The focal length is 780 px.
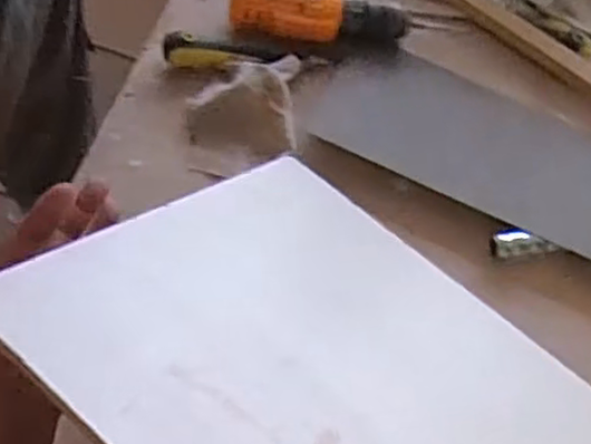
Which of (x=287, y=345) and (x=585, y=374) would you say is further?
(x=585, y=374)

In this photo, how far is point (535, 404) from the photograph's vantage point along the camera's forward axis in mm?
622

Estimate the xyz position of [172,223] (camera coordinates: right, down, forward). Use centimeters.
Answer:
(-9.6, 0.2, 60.7)

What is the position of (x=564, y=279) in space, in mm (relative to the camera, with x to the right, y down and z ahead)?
(245, 53, 714)

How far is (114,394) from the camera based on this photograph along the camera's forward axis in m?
0.465

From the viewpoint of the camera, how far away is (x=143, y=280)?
55.5cm

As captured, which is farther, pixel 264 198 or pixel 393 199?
pixel 393 199

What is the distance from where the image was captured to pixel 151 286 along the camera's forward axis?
21.79 inches

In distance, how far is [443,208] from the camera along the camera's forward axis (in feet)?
2.426

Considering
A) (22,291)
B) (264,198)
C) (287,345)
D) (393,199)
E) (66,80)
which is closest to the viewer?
(22,291)

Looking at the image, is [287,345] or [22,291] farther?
[287,345]

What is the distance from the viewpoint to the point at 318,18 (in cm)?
81.2

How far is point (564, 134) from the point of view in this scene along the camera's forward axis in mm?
811

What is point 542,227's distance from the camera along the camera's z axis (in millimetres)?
769

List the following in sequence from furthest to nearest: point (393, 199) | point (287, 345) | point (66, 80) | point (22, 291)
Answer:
point (66, 80)
point (393, 199)
point (287, 345)
point (22, 291)

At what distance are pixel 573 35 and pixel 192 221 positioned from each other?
481mm

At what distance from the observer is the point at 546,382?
2.095ft

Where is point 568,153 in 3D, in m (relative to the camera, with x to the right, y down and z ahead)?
(0.277, -0.069, 0.804)

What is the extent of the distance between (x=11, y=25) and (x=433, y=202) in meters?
0.467

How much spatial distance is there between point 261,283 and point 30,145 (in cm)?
49.3

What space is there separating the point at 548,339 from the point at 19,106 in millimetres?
631

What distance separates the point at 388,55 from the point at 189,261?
36.9 cm

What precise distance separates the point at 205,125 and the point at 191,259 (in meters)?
0.214
